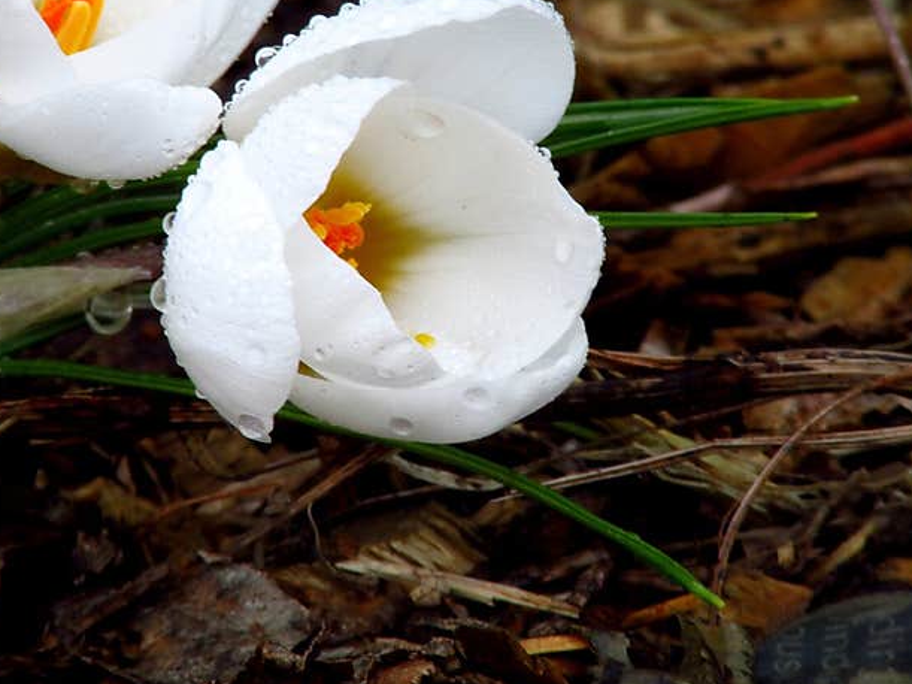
Is the white petal @ (433, 53) more distant from the camera than 0.1 m? (yes/no)
yes
Is the white crocus flower @ (388, 223) more distant from the camera than 0.3 m? (yes/no)
no
Is the grass blade @ (291, 415) more distant from the camera than 0.1 m? (yes/no)
yes
Is point (779, 54) more distant from the camera than 0.2 m? (yes/no)
yes
Is point (697, 253) more distant from the camera than 0.5 m? (yes/no)
no
